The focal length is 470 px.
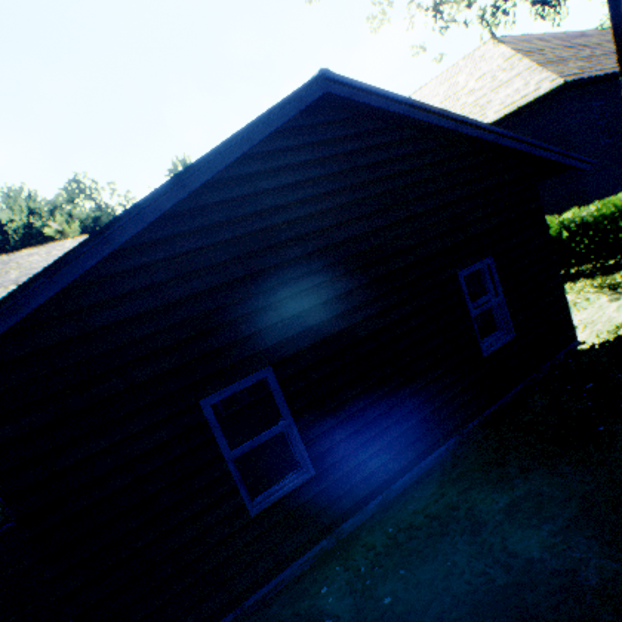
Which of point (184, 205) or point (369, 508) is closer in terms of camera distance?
point (184, 205)

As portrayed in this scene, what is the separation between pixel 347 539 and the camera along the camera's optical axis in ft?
20.2

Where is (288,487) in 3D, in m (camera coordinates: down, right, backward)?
(2.31, -0.30, -5.95)

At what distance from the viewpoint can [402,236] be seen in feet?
25.1

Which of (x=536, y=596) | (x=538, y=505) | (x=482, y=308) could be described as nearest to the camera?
(x=536, y=596)

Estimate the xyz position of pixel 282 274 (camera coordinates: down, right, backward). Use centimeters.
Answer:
(-45, -37, -637)

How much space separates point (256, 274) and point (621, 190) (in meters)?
20.5

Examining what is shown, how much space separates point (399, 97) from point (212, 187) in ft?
10.1

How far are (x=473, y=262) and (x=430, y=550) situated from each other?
17.5 feet

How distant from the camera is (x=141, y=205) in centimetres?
492

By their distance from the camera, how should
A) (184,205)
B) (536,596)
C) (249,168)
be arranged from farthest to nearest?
(249,168) > (184,205) > (536,596)

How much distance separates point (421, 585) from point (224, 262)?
420 cm

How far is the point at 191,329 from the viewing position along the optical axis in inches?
221

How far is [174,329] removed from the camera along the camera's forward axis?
18.1 ft

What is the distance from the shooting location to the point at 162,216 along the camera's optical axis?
5.64 m

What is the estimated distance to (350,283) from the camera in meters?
6.96

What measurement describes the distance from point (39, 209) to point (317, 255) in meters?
62.8

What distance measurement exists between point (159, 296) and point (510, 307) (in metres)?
6.50

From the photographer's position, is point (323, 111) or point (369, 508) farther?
point (323, 111)

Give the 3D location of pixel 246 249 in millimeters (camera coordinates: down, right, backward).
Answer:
(-744, -804, -6145)

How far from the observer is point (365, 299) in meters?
7.07

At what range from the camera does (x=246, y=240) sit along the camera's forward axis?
6163mm

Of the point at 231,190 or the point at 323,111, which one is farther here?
the point at 323,111
